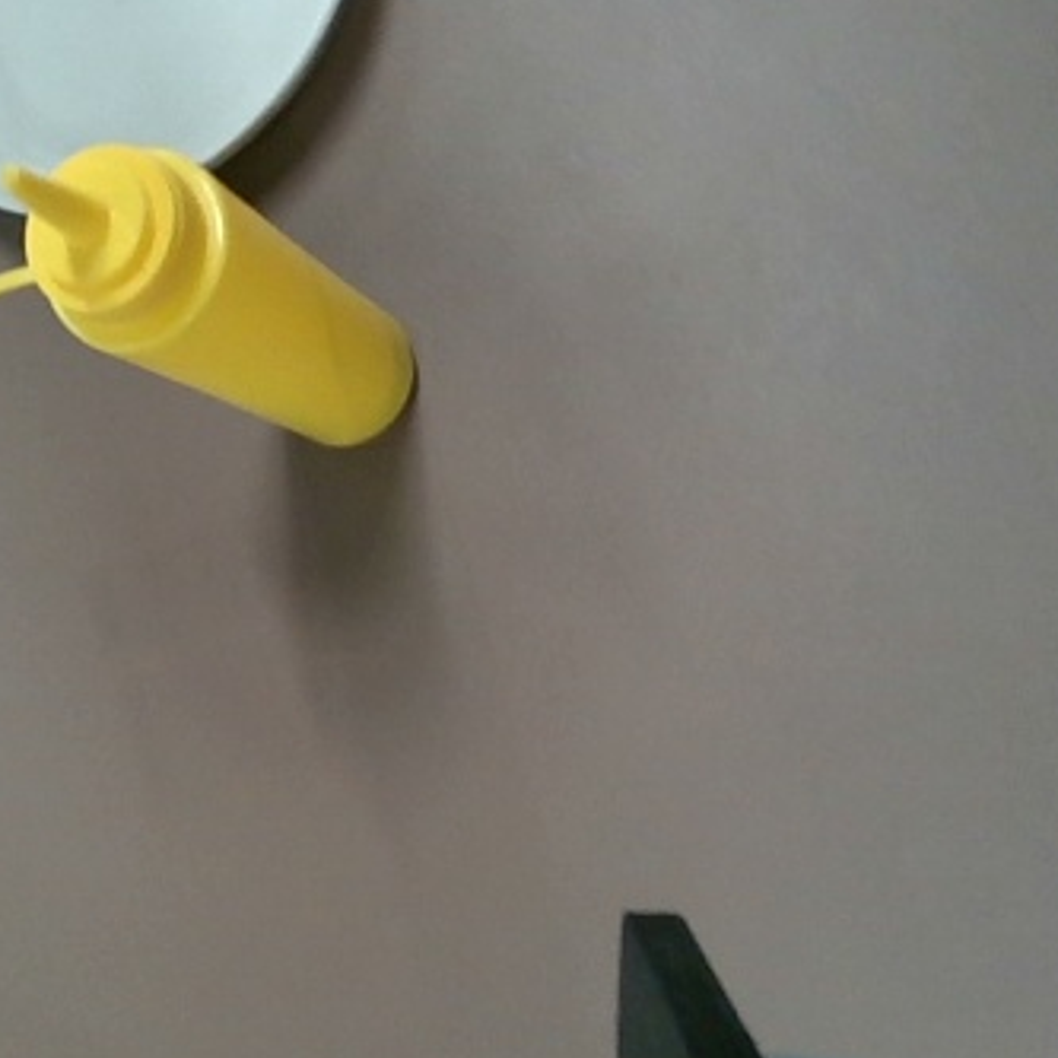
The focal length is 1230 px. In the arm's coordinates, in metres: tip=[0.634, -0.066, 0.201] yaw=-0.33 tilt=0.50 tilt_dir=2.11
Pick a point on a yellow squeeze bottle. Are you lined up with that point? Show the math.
Yellow squeeze bottle: pixel (163, 271)
Spot straight below the gripper: (580, 828)
Error right in the picture ~ -0.053 m
Error up in the picture ~ 0.124 m
Picture right, in the arm's axes = (cos(yaw), sin(yaw)) = (cos(-0.33), sin(-0.33)) = (0.946, -0.324)
Picture up, in the arm's axes = (-sin(yaw), cos(yaw)) = (0.324, 0.946)
Move = error right * picture right + error up * picture up = -0.053 * (0.946, -0.324) + 0.124 * (0.324, 0.946) = (-0.010, 0.134) m
New position = tip + move = (0.634, -0.066) + (-0.010, 0.134) = (0.624, 0.068) m
Length of the move = sqrt((-0.010)**2 + 0.134**2) = 0.134 m
Lined up (within 0.02 m)? 0.134 >= 0.02, so no
